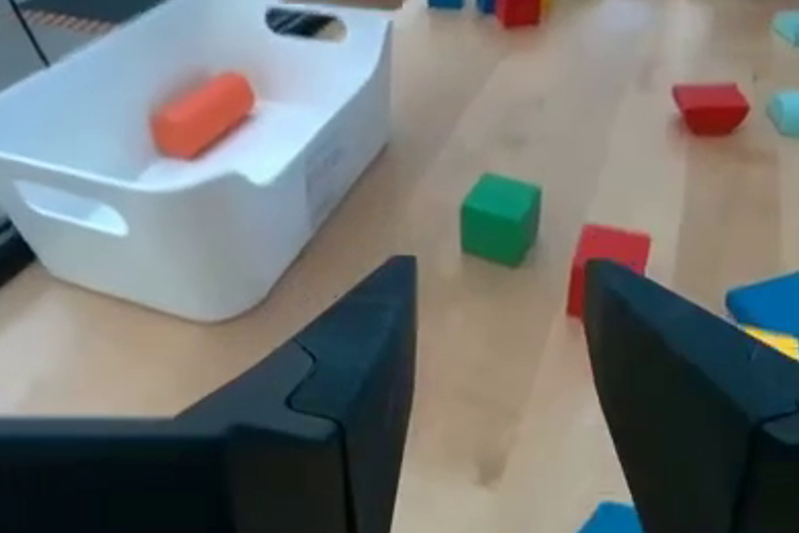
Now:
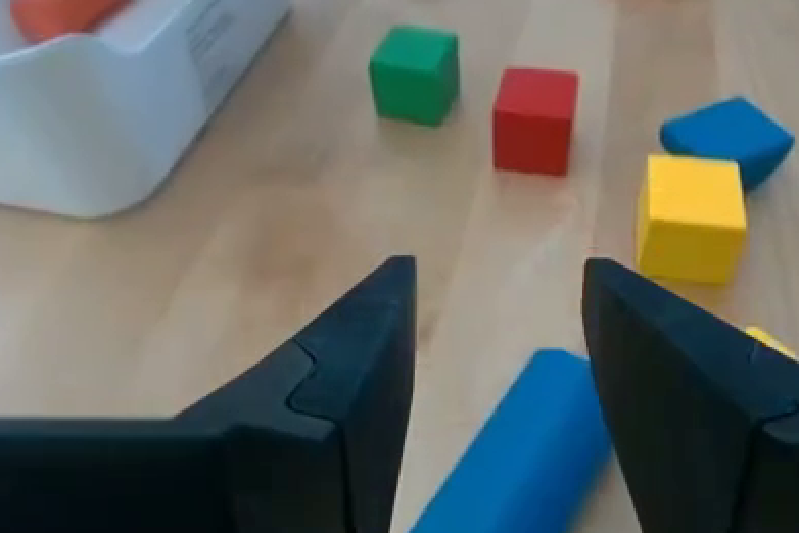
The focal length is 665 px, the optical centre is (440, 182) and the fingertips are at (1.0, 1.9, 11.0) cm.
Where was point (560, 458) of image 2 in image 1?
out of view
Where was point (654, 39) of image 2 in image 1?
[723, 204]
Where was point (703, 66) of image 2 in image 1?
[769, 236]
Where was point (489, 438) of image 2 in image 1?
out of view
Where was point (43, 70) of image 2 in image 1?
[195, 198]
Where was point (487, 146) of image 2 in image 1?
[562, 294]
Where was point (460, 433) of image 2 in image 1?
out of view
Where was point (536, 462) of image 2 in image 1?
out of view
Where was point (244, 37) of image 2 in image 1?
[349, 167]
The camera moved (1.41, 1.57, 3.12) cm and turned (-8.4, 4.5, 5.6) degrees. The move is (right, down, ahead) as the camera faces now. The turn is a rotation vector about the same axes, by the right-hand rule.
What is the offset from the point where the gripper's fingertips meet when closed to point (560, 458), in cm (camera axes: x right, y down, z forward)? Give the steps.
Same point in image 1: out of view, so can't triangulate
Depth by eye ≈ 15.7 cm
Right of the camera = (x − centre x) × depth ÷ focal length = (560 − 440) × 15.7 ÷ 665 = 2.8 cm
Down from the camera = (y − centre y) × depth ÷ focal length = (458 − 182) × 15.7 ÷ 665 = 6.5 cm
Offset = (right, down, depth) − fingertips = (2.8, 6.5, 15.7) − (1.0, 1.9, 11.0) = (1.8, 4.6, 4.7) cm
Would closing now pinch that exact spot? no
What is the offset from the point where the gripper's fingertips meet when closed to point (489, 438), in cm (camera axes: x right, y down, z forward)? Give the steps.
Same point in image 1: out of view, so can't triangulate
Depth by eye ≈ 16.3 cm
Right of the camera = (x − centre x) × depth ÷ focal length = (489 − 440) × 16.3 ÷ 665 = 1.2 cm
Down from the camera = (y − centre y) × depth ÷ focal length = (438 − 182) × 16.3 ÷ 665 = 6.3 cm
Offset = (right, down, depth) − fingertips = (1.2, 6.3, 16.3) − (1.0, 1.9, 11.0) = (0.2, 4.4, 5.3) cm
Would closing now pinch that exact spot? no
